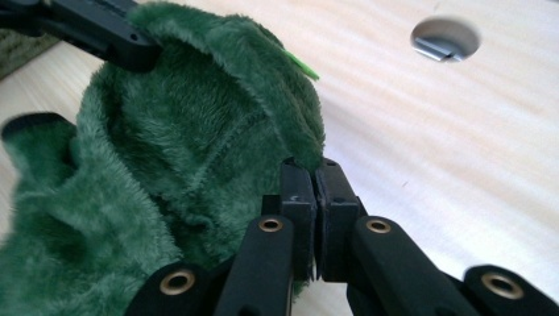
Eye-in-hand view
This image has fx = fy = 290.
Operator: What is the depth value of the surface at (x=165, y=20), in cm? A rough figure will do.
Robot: 10 cm
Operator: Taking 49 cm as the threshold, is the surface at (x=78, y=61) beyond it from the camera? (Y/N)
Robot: N
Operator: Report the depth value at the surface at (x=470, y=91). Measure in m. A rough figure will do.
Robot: 0.20 m
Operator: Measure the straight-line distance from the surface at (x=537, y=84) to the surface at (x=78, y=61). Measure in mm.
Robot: 379 mm
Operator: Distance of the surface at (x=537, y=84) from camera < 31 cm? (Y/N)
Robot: Y
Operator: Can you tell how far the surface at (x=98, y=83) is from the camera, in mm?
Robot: 127 mm
